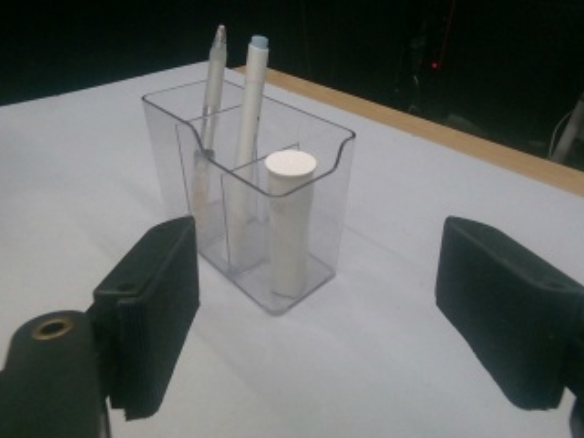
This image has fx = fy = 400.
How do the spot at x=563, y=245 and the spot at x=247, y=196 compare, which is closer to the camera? spot at x=247, y=196
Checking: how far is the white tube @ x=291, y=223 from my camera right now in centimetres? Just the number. 20.3
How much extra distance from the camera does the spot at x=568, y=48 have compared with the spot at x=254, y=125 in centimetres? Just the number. 117.7
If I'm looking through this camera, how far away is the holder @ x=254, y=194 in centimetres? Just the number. 19.5
